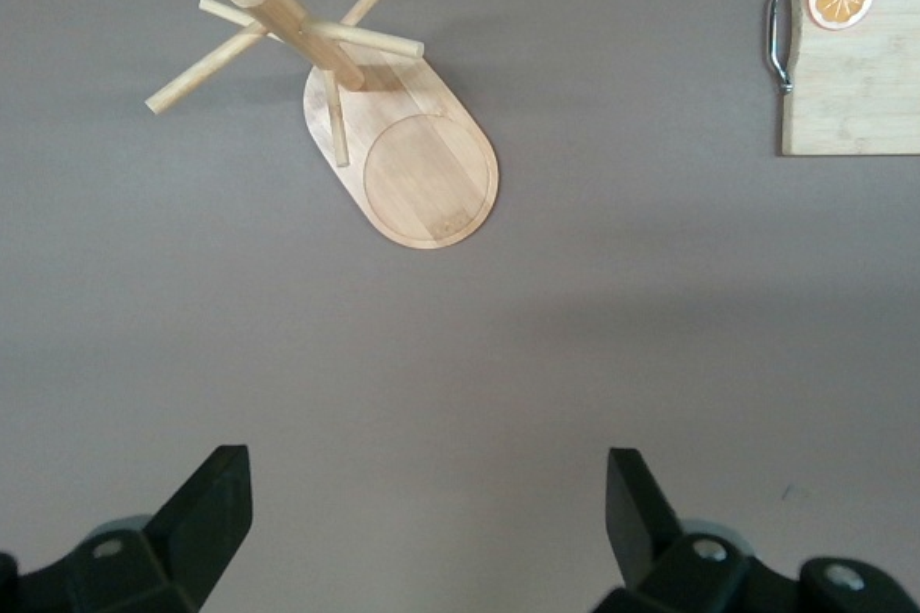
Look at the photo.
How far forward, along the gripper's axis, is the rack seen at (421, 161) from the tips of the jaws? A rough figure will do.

43 cm

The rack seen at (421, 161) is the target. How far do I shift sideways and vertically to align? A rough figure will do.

left 3 cm, then up 11 cm

